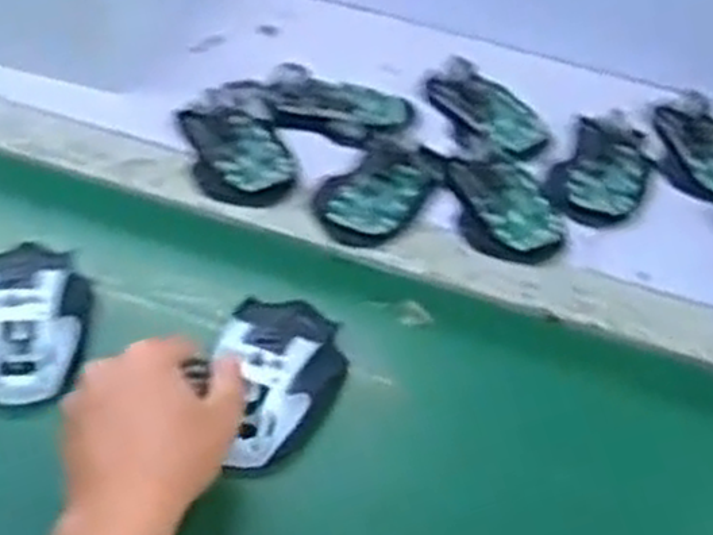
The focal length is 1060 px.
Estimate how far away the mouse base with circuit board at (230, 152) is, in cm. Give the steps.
Opposite edges: (208, 89), (268, 206)
Real span ≈ 9.3 cm
Span in pixels = √((268 - 208)² + (206 - 89)²) = 131 px
Distance from the camera = focal length · real span / span in pixels = 1060 · 9.3 / 131 = 75.3 cm
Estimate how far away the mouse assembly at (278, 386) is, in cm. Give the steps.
Opposite edges: (253, 297), (253, 474)
Real span ≈ 9.9 cm
Span in pixels = 474 - 297 = 177 px
Distance from the camera = focal length · real span / span in pixels = 1060 · 9.9 / 177 = 59.3 cm
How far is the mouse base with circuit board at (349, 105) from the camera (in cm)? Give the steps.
Opposite edges: (266, 80), (410, 126)
Real span ≈ 11.2 cm
Span in pixels = √((410 - 266)² + (126 - 80)²) = 151 px
Distance from the camera = focal length · real span / span in pixels = 1060 · 11.2 / 151 = 78.6 cm
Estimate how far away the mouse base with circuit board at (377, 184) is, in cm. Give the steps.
Opposite edges: (331, 238), (427, 154)
Real span ≈ 8.8 cm
Span in pixels = √((427 - 331)² + (238 - 154)²) = 128 px
Distance from the camera = focal length · real span / span in pixels = 1060 · 8.8 / 128 = 72.9 cm
